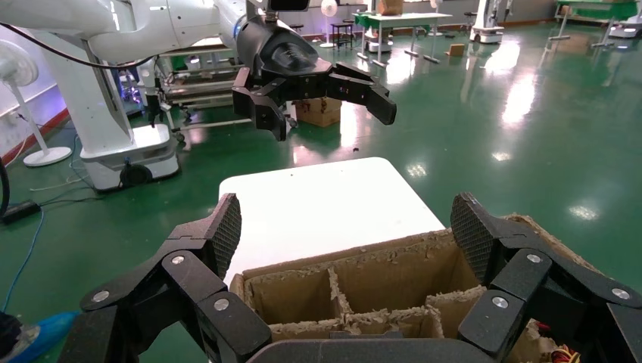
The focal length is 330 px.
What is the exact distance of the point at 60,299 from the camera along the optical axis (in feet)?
5.066

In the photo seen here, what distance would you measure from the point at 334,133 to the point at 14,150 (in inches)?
110.43

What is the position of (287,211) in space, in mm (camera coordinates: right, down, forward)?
(-100, 72, 919)

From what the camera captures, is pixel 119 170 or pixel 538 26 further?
pixel 538 26

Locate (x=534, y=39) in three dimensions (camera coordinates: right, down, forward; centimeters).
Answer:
(396.9, -274.8, 615.8)

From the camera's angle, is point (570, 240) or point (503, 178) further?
point (503, 178)

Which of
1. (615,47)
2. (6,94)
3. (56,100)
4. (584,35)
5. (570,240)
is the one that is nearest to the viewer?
(570,240)

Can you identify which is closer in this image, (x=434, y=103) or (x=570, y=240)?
(x=570, y=240)

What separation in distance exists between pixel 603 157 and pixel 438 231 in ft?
9.452

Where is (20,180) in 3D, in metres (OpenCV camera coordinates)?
(-2.301, -0.038, 2.486)

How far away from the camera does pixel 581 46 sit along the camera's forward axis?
556.0cm

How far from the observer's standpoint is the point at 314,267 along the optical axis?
1.305 ft

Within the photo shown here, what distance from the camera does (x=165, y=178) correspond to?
2.434 metres

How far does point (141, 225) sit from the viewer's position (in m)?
1.987

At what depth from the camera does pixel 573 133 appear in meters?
2.867

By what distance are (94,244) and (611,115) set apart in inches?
172.33

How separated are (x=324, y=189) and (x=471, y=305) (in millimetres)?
661

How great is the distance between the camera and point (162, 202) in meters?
2.191

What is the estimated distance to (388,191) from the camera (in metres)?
0.979

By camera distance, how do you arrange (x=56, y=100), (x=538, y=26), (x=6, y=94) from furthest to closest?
(x=538, y=26), (x=56, y=100), (x=6, y=94)

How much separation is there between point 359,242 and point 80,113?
74.84 inches

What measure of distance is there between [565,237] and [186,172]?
2.500m

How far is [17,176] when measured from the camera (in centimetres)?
253.3
